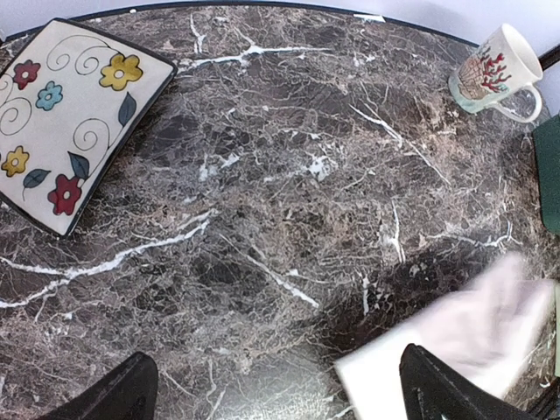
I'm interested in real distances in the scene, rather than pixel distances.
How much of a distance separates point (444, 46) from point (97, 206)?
579 mm

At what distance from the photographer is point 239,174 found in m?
0.29

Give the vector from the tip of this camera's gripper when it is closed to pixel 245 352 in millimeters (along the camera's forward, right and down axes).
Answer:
(163, -28, 75)

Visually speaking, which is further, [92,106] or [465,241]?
[465,241]

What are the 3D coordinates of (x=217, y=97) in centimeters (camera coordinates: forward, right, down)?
(30.0, -5.9, -12.1)

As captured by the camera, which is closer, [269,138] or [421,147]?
[269,138]

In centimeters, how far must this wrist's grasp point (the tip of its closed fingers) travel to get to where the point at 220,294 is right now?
17.8

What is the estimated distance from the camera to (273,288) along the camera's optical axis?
0.27 m

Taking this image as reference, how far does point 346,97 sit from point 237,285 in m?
0.25

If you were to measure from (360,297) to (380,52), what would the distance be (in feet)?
1.09

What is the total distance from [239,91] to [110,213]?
0.18 m

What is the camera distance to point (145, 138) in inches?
10.80

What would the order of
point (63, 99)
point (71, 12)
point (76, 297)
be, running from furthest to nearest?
point (71, 12) → point (63, 99) → point (76, 297)

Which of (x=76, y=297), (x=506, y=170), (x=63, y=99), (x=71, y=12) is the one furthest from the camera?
(x=506, y=170)

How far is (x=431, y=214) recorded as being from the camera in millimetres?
332

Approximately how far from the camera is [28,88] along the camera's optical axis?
0.793 feet

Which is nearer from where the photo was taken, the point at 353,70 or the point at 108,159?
the point at 108,159

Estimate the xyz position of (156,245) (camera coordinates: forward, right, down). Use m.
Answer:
(0.258, -0.106, 0.031)

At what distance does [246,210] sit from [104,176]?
14.4cm

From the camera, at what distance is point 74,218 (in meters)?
0.23

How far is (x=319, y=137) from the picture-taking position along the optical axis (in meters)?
0.32

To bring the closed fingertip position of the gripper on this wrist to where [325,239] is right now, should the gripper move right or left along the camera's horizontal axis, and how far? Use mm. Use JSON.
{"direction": "right", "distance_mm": 50}

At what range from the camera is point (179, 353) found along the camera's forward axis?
24.2 centimetres

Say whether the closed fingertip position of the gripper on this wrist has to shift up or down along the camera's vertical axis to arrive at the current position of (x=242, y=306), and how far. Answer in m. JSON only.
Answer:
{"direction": "down", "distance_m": 0.033}

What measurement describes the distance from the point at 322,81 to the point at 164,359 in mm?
343

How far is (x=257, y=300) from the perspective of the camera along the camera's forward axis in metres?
0.27

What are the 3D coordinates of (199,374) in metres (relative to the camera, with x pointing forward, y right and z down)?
(0.241, -0.067, 0.150)
